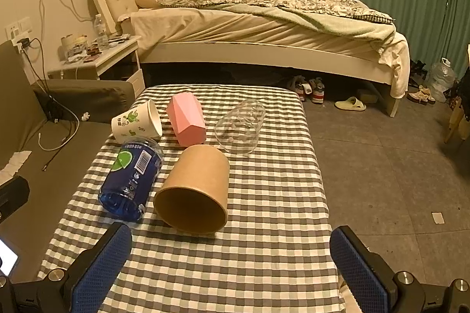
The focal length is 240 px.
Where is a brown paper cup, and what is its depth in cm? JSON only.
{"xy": [194, 188], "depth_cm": 23.7}
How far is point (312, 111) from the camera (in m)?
1.420
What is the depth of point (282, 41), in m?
1.255
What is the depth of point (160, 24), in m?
1.274
